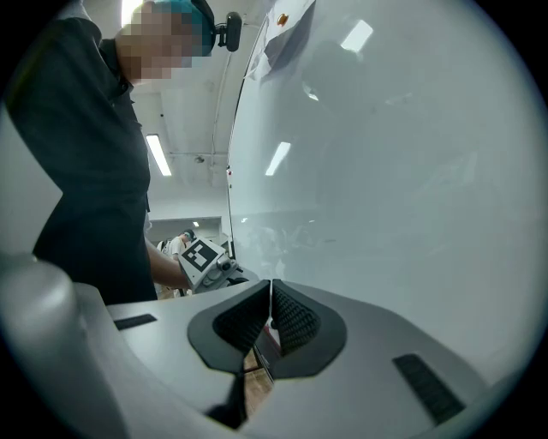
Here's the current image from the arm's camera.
**Question:** Guess how far the spot at (210, 131) is from the lens. In centimetres, please. Write numbers in words.
**Answer:** one hundred eighty-seven centimetres

**Question:** Please tell me the depth of the spot at (238, 304) as seen from the camera. In centimetres, please. Write numbers in words.
**Answer:** seven centimetres

**Question:** From the camera's point of view, which is nearer: the spot at (321, 299) or the spot at (207, 133)?
**Answer:** the spot at (321, 299)

**Question:** I need to know if the spot at (217, 154) is closer than 400 centimetres to the camera.
**Answer:** yes

**Question:** does the spot at (159, 203) exceed 220 centimetres in distance from the camera
**Answer:** yes

**Question:** From where this photo was taken, how far away is the spot at (204, 136) (centimetres)? Write numbers in words.
**Answer:** one hundred ninety-three centimetres

